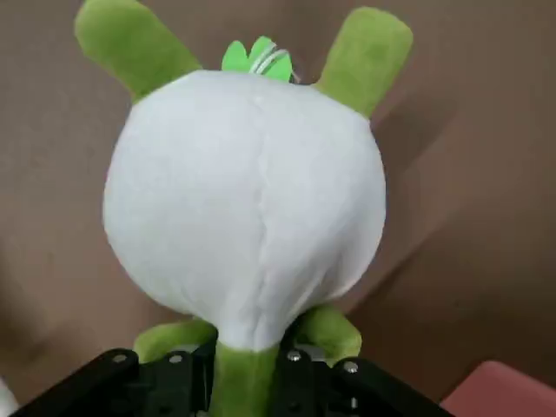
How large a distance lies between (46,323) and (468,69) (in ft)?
1.050

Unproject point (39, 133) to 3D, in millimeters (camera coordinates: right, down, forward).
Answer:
(-152, -49, 211)

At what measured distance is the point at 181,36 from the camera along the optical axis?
216mm

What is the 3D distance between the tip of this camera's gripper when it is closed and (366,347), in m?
0.096

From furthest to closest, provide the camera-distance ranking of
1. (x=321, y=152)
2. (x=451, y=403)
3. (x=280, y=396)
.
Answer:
1. (x=451, y=403)
2. (x=321, y=152)
3. (x=280, y=396)

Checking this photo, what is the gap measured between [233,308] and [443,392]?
0.191 meters

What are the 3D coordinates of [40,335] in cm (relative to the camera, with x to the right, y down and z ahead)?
(-15.0, 7.9, 20.9)

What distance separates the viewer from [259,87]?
108 millimetres

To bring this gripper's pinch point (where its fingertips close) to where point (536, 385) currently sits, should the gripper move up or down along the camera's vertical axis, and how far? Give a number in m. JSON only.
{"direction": "down", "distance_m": 0.039}

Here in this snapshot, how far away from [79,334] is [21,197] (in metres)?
0.094

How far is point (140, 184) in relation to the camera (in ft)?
0.335

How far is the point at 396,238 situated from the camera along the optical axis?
8.66 inches

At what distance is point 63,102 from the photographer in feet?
0.696

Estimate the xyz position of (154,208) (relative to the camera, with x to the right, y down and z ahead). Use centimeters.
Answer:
(-3.8, -0.1, 10.1)

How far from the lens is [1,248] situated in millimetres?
209

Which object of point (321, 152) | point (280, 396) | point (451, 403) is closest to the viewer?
point (280, 396)

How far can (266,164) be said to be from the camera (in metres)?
0.097

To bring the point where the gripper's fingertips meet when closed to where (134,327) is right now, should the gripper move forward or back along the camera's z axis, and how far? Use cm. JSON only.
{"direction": "forward", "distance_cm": 5.6}

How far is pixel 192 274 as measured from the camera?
0.103 metres

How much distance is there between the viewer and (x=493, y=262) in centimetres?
22.2

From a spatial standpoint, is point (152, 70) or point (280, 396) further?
point (152, 70)

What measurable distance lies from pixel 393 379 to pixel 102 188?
0.196m

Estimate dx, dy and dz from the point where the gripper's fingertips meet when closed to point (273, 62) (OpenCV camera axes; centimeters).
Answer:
(0.6, -12.4, 0.2)

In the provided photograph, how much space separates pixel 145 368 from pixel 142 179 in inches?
2.27

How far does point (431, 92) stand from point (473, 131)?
38 mm

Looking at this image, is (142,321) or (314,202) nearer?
(314,202)

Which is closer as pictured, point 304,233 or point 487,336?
point 304,233
